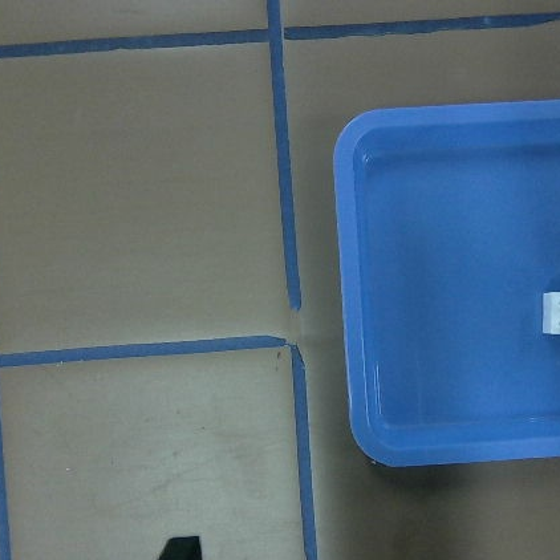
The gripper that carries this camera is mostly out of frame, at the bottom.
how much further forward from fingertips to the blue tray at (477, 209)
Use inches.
13.6
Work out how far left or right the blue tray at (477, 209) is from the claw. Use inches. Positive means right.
+3.5
